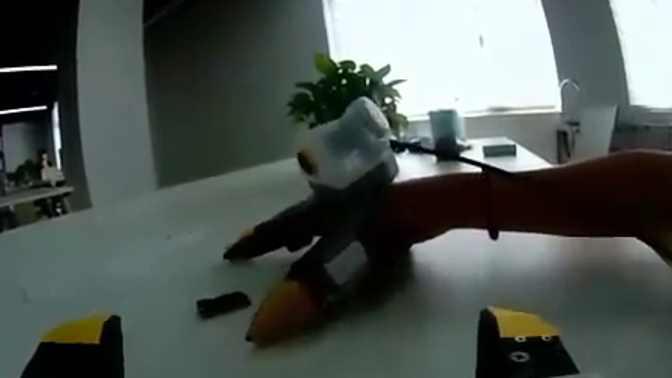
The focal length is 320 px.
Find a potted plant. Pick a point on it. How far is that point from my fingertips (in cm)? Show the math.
Where the fingertips would meet: at (285, 292), depth ≈ 12.4 cm
Potted plant: at (345, 81), depth ≈ 94.1 cm
Ahead = object depth - fingertip depth = 94.1 - 12.4 = 81.7 cm
Right of the fingertips ≈ 17.0 cm
Down from the fingertips ≈ -32.0 cm
Distance = sqrt(ahead^2 + right^2 + down^2) = sqrt(81.7^2 + 17.0^2 + (-32.0)^2) = 89.4 cm
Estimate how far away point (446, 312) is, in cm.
19.4
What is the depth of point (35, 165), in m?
3.958
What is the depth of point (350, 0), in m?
2.319
